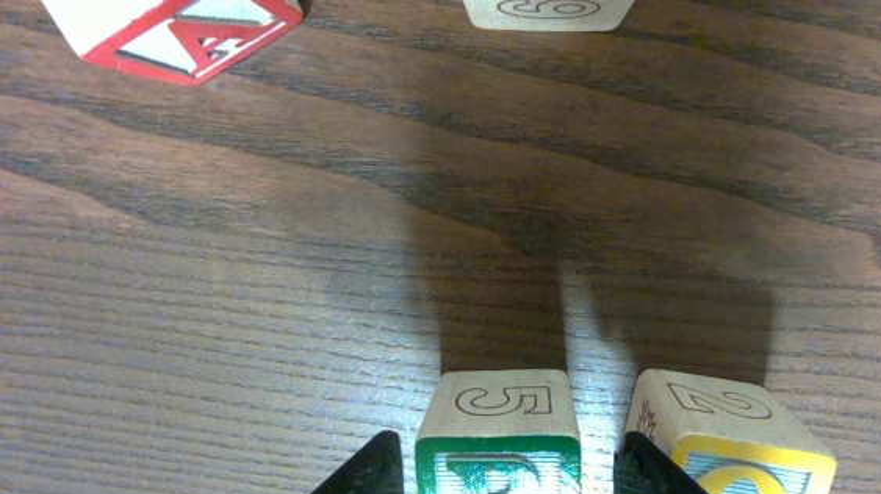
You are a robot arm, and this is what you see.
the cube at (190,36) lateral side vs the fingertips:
left
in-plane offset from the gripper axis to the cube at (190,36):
55 millimeters to the left, 72 millimeters up
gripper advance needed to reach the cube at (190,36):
29 millimeters
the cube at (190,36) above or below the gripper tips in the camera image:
above
